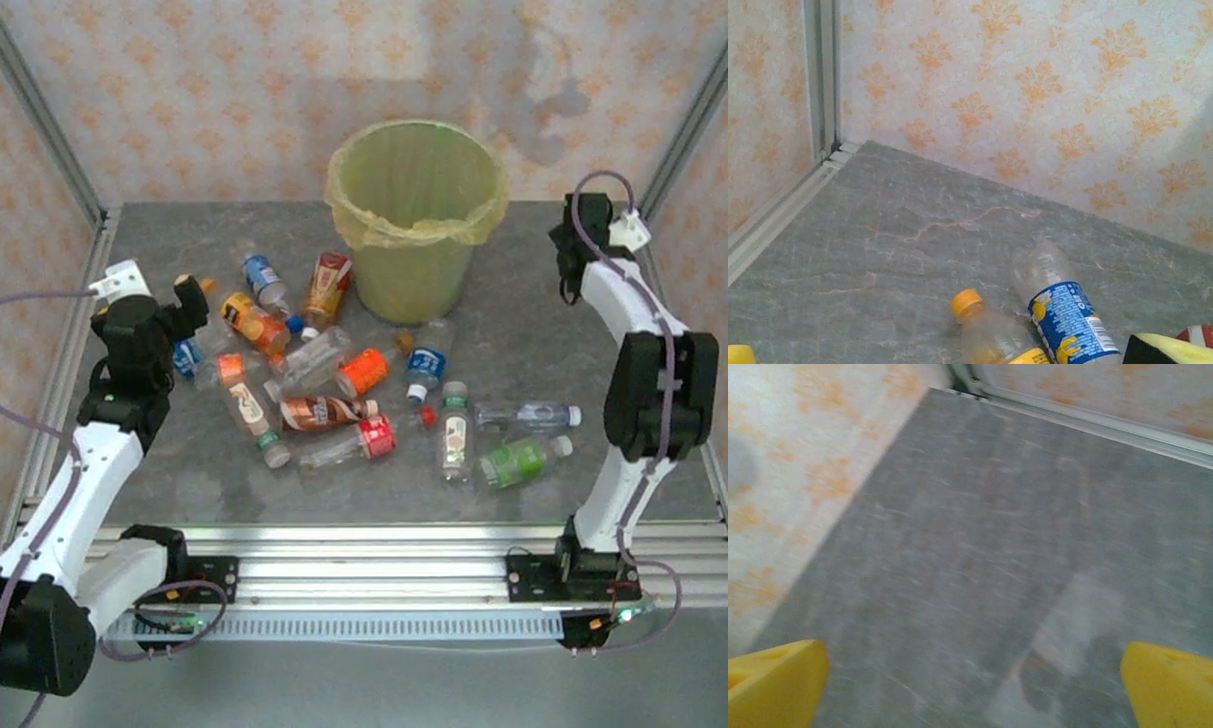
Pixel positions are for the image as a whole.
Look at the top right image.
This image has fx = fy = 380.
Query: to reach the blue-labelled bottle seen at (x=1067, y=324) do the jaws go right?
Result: Yes.
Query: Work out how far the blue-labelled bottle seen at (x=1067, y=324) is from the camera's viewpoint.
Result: 13.3 in.
